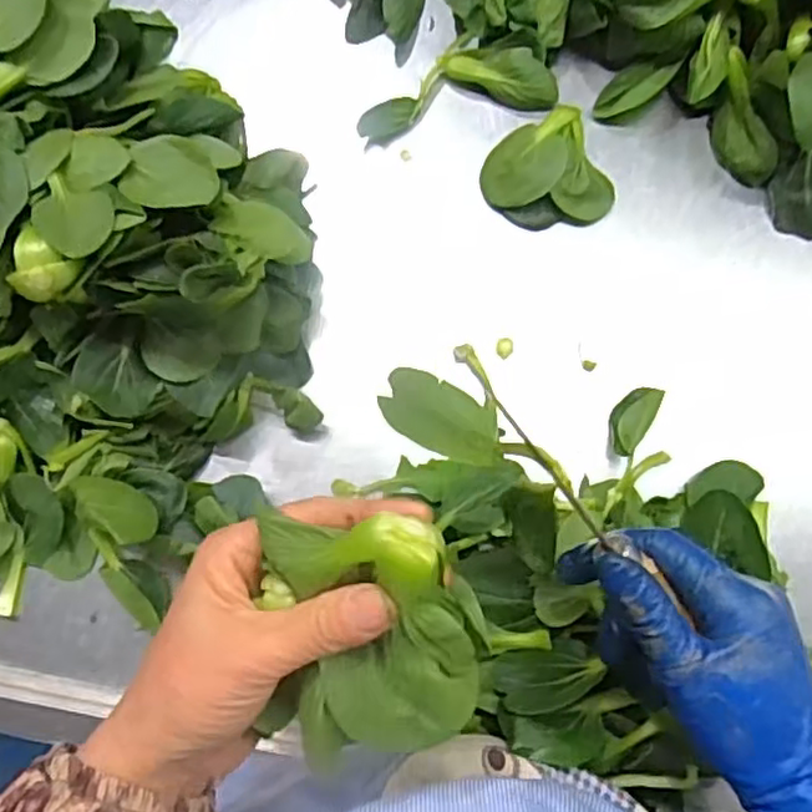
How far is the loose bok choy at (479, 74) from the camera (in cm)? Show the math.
Edges: (357, 125), (557, 83)
Actual size ~ 12.4 cm
Size in pixels = sqrt((557 - 357)**2 + (125 - 83)**2) = 204 px
Focal length ~ 770 px
Depth = focal length * actual size / size in pixels = 770 * 12.4 / 204 = 46.8 cm
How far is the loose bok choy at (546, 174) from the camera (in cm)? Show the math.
Edges: (486, 203), (588, 158)
Actual size ~ 6.6 cm
Size in pixels = sqrt((588 - 486)**2 + (203 - 158)**2) = 111 px
Depth = focal length * actual size / size in pixels = 770 * 6.6 / 111 = 45.8 cm
